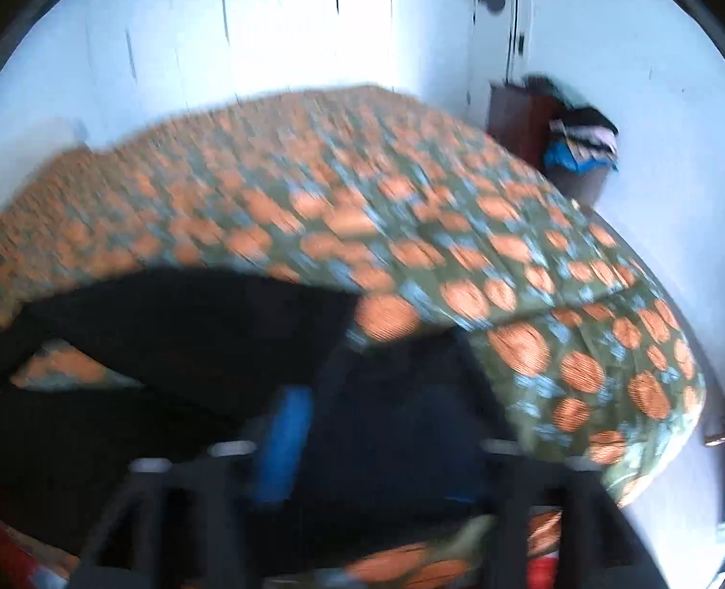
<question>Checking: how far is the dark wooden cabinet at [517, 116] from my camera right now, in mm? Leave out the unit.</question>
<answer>1279</answer>
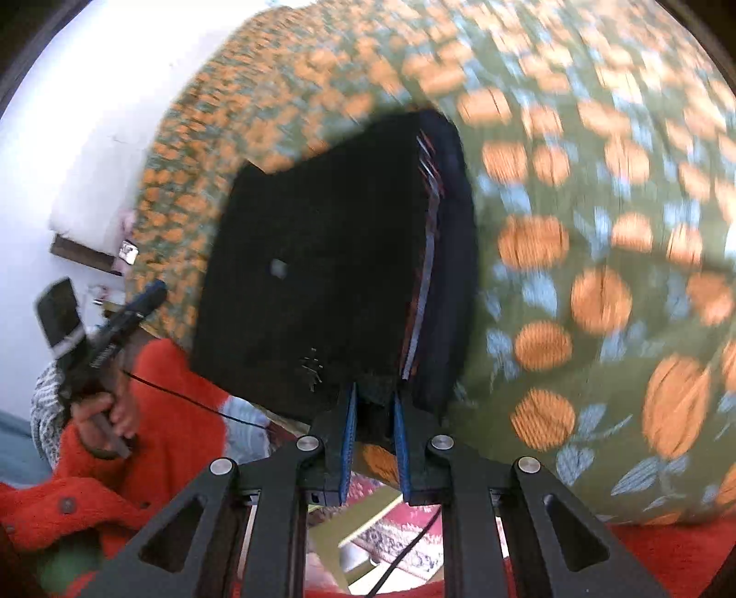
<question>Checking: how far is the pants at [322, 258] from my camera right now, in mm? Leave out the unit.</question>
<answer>202</answer>
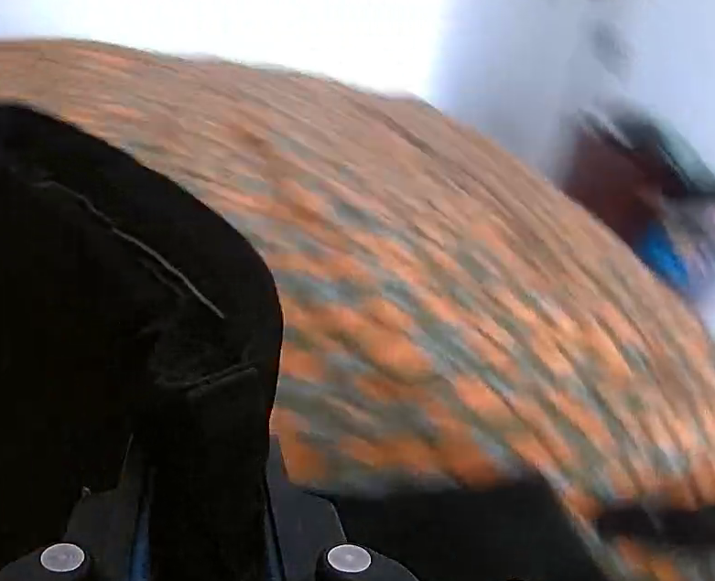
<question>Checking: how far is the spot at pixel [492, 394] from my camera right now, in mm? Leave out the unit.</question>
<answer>511</answer>
